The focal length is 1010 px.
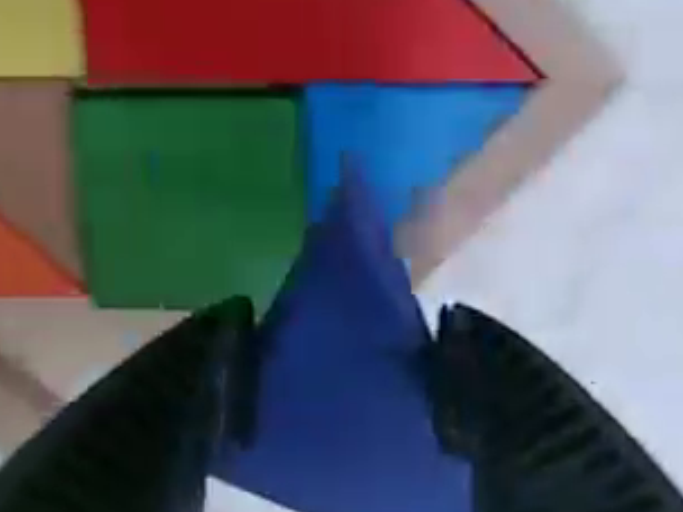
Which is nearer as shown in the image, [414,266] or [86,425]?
[86,425]

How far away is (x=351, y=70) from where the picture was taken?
0.150m

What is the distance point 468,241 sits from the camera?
0.169 metres

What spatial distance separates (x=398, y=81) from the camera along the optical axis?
15.1 centimetres

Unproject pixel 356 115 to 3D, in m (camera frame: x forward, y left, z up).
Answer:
(0.152, -0.002, 0.021)

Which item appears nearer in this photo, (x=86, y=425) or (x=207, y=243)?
(x=86, y=425)

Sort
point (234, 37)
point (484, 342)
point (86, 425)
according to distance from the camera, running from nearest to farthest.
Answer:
1. point (86, 425)
2. point (484, 342)
3. point (234, 37)

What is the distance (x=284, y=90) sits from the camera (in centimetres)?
15.2

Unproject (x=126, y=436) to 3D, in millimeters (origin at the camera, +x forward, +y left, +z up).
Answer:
(104, 21, -18)

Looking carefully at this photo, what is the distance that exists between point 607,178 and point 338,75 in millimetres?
49

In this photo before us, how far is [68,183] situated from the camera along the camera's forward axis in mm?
158

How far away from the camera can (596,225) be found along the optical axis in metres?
0.168

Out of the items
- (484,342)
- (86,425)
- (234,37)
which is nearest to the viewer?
(86,425)

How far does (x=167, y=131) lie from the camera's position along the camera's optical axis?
0.153m

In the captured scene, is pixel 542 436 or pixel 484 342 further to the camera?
pixel 484 342

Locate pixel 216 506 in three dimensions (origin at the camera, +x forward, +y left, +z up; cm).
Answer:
(19.0, 2.3, -4.6)

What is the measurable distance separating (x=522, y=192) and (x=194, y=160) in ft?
0.176

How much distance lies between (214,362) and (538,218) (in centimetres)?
7.1

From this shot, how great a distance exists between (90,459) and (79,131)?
2.66 inches

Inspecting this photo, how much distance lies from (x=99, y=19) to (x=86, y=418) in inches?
2.64

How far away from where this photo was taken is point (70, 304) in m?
0.174

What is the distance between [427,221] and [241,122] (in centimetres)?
3.3

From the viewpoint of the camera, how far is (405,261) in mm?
162
